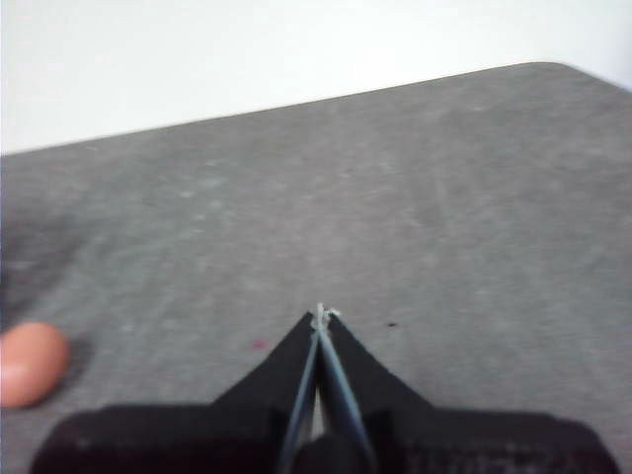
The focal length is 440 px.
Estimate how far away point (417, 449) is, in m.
0.05
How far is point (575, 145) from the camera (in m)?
0.46
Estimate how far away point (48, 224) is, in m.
0.49
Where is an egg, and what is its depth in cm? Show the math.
Position in the image: (30, 364)
Edges: (35, 322), (35, 402)
Size in pixels = 402 - 322 = 80 px
Physical size ≈ 5.1 cm
Depth = focal length · physical size / size in pixels = 440 · 5.1 / 80 = 28.1 cm
